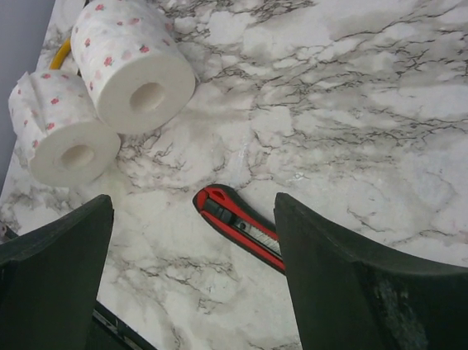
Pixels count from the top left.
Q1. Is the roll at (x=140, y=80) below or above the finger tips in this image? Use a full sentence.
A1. In the image, the roll at (x=140, y=80) is above the finger tips.

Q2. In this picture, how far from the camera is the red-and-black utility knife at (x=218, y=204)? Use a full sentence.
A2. Judging by eye, the red-and-black utility knife at (x=218, y=204) is 12.1 inches from the camera.

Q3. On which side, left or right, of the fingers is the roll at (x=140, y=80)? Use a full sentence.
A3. To line up with the roll at (x=140, y=80), the gripper must shift left.

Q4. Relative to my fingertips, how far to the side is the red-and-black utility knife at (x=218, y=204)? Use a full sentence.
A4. Centering the tool tip on the red-and-black utility knife at (x=218, y=204) calls for a sideways translation of 0.7 inches to the right.

